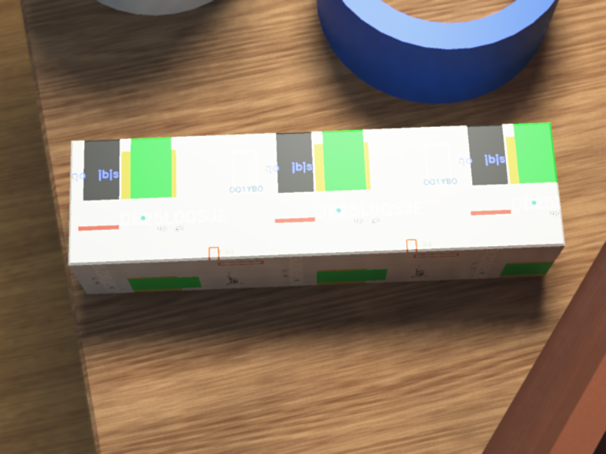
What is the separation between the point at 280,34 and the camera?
491 millimetres

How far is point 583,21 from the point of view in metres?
0.492

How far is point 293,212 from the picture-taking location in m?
0.424

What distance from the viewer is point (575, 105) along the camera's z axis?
480 mm

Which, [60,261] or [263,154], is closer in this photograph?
[263,154]

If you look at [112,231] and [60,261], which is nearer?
[112,231]

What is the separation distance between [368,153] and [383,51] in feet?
0.145

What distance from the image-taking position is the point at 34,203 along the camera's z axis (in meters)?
1.275

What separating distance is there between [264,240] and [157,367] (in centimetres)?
6.8

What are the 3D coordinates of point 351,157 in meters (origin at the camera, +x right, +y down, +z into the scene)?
(0.018, -0.025, 0.431)

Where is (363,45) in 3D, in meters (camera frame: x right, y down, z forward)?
(0.023, -0.069, 0.456)

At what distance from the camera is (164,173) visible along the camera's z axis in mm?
429

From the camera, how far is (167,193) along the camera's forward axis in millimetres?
427

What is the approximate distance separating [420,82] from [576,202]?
7.7 cm

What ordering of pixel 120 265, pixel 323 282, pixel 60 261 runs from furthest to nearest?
pixel 60 261 → pixel 323 282 → pixel 120 265

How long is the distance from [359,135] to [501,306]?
3.40 inches

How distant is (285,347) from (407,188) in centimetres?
7.7

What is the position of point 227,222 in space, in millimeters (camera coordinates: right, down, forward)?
(-27, -1, 423)

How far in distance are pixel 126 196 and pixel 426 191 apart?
107 mm

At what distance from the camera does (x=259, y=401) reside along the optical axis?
0.443 meters

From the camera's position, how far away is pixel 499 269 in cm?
44.6

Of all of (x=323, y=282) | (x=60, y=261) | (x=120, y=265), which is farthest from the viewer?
(x=60, y=261)
